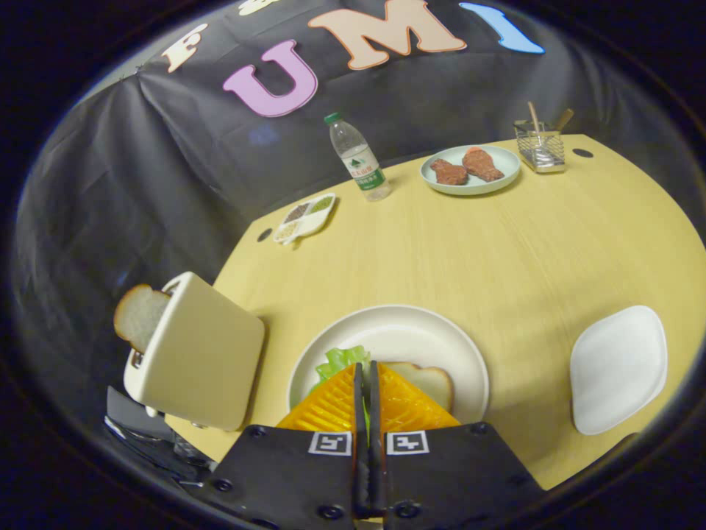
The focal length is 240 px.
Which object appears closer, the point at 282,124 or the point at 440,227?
the point at 440,227

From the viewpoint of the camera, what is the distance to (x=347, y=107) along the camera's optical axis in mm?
586

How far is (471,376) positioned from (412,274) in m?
0.175

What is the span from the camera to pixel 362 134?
0.656m

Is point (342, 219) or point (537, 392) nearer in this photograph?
point (537, 392)

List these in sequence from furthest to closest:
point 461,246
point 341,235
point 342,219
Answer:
point 342,219
point 341,235
point 461,246

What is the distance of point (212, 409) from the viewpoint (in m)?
0.209

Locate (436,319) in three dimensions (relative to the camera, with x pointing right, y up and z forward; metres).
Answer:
(0.082, -0.061, 0.223)

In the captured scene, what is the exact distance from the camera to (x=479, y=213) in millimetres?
341

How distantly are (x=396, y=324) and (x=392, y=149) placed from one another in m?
0.657

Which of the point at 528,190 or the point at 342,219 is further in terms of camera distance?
the point at 342,219

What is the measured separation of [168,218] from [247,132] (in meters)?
0.458

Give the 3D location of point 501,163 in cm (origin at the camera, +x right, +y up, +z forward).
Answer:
(30.9, 25.2, 39.8)

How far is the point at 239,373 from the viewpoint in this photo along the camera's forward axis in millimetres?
274

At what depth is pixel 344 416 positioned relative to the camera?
0.085 metres

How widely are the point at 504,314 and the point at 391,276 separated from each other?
16.3 cm

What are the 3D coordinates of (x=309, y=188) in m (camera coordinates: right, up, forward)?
(-0.160, 0.319, 0.834)

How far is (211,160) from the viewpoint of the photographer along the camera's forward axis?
740 millimetres

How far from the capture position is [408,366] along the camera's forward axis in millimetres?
201

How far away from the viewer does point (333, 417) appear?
0.275 ft

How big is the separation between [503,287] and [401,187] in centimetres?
37.7

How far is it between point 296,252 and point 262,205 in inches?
20.35

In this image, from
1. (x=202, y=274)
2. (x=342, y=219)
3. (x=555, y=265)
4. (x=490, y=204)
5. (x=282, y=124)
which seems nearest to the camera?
(x=555, y=265)
